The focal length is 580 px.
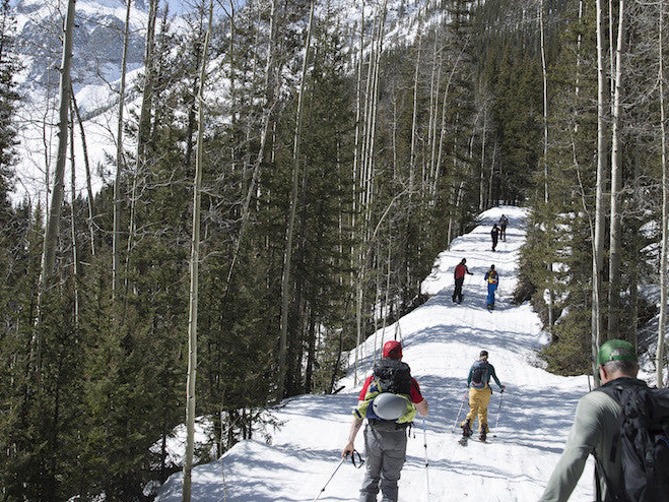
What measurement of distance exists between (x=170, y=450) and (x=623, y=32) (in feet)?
41.1

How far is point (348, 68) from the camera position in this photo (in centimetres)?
3360

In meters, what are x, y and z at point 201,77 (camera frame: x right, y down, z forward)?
(-1.75, -2.32, 7.91)

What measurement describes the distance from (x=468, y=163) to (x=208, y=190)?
125 ft

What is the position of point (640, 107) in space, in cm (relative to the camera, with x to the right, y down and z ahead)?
(675, -317, 1221)

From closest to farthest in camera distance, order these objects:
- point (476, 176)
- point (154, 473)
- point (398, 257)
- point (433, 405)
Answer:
point (154, 473), point (433, 405), point (398, 257), point (476, 176)

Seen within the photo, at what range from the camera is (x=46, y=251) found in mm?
8564

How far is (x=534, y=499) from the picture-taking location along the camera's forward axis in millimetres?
7230

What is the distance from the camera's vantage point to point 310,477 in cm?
884

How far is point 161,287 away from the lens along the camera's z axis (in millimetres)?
14195

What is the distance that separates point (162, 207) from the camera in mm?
16401

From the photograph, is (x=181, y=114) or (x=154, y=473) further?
(x=181, y=114)

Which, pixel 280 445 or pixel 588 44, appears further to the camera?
pixel 588 44

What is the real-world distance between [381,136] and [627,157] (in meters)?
15.3

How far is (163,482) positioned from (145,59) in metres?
9.14

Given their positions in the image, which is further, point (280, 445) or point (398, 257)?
point (398, 257)

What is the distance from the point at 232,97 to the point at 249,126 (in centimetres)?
440

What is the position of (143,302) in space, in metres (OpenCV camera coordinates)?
(-3.58, 0.96, 11.45)

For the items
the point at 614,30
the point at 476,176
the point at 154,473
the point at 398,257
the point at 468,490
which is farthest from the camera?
the point at 476,176

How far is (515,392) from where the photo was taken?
50.0ft

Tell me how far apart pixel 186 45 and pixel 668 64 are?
12.1m

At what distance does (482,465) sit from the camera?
879 cm

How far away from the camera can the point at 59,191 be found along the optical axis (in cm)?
875
